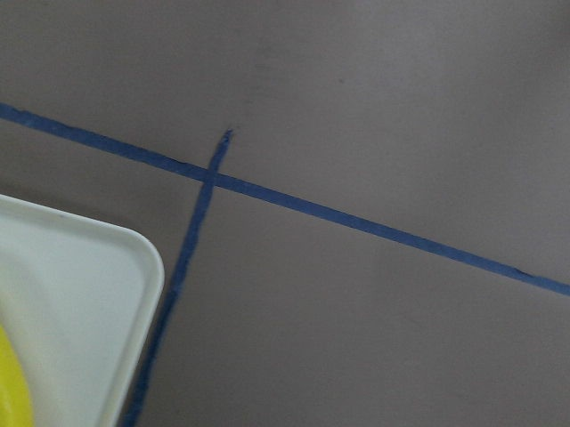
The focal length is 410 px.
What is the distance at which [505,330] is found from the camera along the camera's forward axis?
380mm

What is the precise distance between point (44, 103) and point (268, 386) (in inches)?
10.00

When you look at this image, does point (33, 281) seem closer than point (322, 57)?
Yes

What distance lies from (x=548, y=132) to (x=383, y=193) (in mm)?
205

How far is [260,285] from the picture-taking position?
1.027 feet

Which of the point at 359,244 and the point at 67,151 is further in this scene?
the point at 359,244

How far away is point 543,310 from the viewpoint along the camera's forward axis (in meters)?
0.397

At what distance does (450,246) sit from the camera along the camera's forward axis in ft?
1.210

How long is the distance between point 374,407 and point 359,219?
153 millimetres

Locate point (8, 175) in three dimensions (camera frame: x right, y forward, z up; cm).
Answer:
(-17.9, 26.7, 2.6)

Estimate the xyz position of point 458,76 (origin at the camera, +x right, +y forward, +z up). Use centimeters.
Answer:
(16.2, 38.8, 13.1)

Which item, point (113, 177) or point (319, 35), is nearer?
point (113, 177)

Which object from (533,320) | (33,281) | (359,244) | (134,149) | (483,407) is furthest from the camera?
(533,320)

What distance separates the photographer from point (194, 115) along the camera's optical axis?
1.011 feet

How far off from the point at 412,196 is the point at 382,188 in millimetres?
30

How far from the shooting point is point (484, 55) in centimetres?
40.0

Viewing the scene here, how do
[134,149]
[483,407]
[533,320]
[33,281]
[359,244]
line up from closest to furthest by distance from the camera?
1. [33,281]
2. [134,149]
3. [359,244]
4. [483,407]
5. [533,320]

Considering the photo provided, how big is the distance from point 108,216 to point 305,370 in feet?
0.606

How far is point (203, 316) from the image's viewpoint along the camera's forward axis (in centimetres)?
29.8

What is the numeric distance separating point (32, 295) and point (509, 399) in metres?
0.400

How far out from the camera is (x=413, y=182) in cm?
36.2

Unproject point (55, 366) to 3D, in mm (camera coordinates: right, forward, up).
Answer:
(-147, 264, -97)

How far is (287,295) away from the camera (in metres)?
0.319
